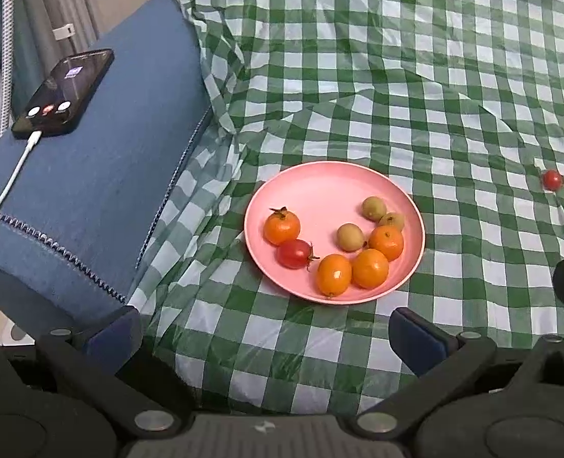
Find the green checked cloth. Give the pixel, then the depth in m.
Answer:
(430,30), 0.581 m

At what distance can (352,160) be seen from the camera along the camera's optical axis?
1.667ft

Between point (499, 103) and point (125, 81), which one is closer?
point (125, 81)

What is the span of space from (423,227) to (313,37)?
1.367ft

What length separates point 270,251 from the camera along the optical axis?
1.332ft

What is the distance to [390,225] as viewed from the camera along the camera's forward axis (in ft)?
1.336

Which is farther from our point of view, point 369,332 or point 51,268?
point 369,332

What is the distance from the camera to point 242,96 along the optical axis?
1.946 ft

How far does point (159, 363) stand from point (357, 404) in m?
0.189

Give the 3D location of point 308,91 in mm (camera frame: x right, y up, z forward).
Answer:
(46, 232, 608)

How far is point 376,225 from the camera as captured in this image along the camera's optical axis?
42.8 centimetres

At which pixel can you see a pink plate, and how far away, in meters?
(318, 189), 0.461 meters

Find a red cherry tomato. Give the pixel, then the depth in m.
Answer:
[552, 179], 0.452 m

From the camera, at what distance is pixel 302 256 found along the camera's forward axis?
38.5 centimetres

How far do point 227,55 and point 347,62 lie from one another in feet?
0.703

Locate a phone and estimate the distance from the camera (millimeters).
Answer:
(65, 91), 337 millimeters

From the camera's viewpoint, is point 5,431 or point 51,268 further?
point 51,268

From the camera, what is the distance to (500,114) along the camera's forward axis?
55.4 centimetres

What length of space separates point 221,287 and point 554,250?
41.1 centimetres

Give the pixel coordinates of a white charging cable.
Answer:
[6, 191]

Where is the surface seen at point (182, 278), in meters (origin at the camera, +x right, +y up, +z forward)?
(-0.098, -0.050, 0.366)

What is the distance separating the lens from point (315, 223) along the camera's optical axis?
0.432m

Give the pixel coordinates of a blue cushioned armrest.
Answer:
(88, 189)
